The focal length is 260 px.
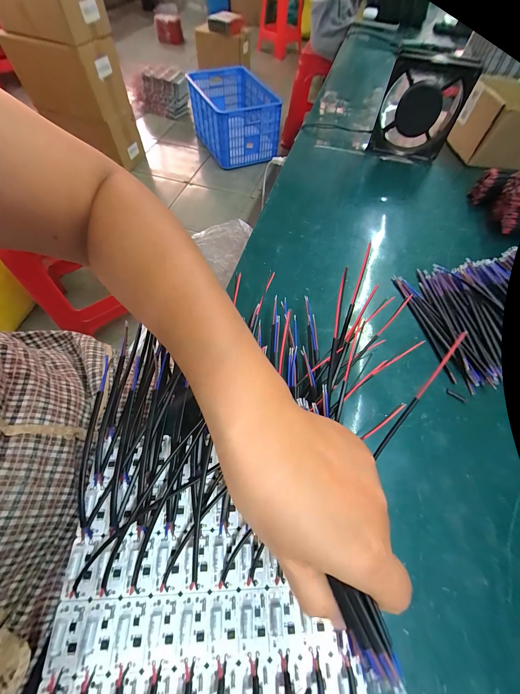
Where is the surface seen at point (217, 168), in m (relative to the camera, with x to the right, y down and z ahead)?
(-0.304, -1.288, 1.891)

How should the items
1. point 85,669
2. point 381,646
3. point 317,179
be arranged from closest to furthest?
point 381,646, point 85,669, point 317,179

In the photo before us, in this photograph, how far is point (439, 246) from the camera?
365 mm

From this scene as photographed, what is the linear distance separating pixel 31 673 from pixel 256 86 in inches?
103.67

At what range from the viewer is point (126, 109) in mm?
1487

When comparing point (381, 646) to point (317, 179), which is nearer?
point (381, 646)

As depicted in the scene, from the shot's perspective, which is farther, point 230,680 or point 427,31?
point 427,31

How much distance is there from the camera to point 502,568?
0.648ft

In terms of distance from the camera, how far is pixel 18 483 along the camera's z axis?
0.731ft

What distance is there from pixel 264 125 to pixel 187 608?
2252 millimetres

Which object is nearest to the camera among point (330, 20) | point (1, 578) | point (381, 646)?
point (381, 646)

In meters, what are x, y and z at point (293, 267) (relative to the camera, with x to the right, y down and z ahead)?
(0.042, -0.101, 0.331)

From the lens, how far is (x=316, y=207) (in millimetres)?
391

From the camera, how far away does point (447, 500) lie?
0.709ft

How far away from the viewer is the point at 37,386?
0.267 m

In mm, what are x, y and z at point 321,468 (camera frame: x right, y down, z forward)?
(31, 61, 132)

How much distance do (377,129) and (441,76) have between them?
10.4 centimetres

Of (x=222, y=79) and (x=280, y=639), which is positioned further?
(x=222, y=79)

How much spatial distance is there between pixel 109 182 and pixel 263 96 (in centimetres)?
210.3

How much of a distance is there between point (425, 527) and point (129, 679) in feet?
0.729

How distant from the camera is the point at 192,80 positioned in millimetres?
1699

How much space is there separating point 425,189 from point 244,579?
569mm

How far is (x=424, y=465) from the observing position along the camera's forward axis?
229mm
